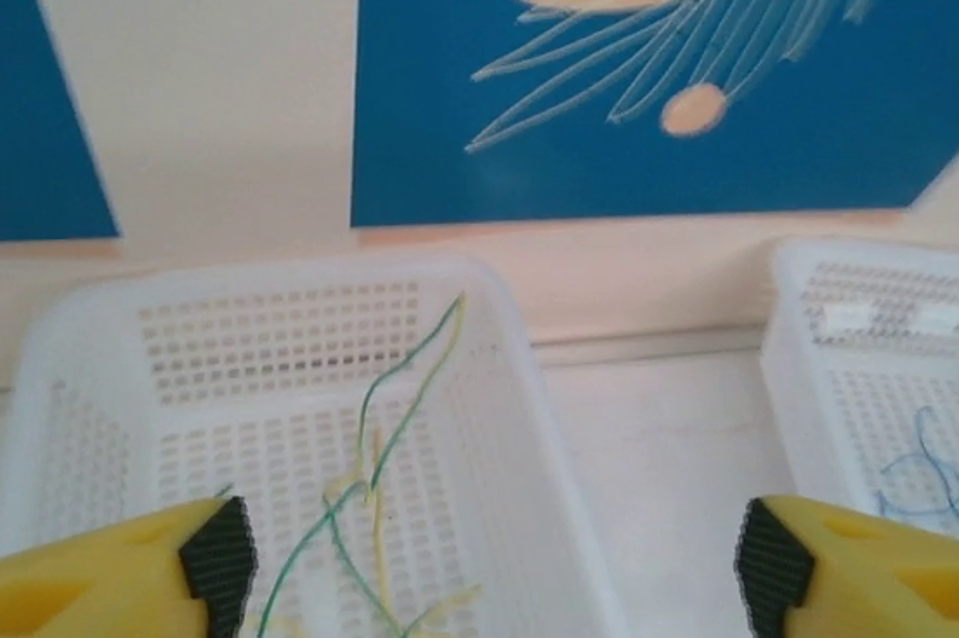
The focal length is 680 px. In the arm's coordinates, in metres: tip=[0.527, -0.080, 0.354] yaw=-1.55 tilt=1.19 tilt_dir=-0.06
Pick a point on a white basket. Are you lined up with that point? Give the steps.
White basket: pixel (172, 385)
Where the gripper would land if lowered vertically: below the image
Error right in the image: about -0.148 m
Error up in the image: about 0.199 m
Image right, in the arm's axes = (cos(yaw), sin(yaw)) = (cos(-1.55), sin(-1.55)) = (0.021, -1.000)
Image up, in the arm's axes = (-sin(yaw), cos(yaw)) = (1.000, 0.021)
Move = error right * image right + error up * image up = -0.148 * (0.021, -1.000) + 0.199 * (1.000, 0.021) = (0.196, 0.152) m
New position = tip + move = (0.527, -0.080) + (0.196, 0.152) = (0.723, 0.072) m
Distance to move = sqrt(0.196^2 + 0.152^2) = 0.248 m
Lined up (within 0.02 m)? 0.248 >= 0.02, so no
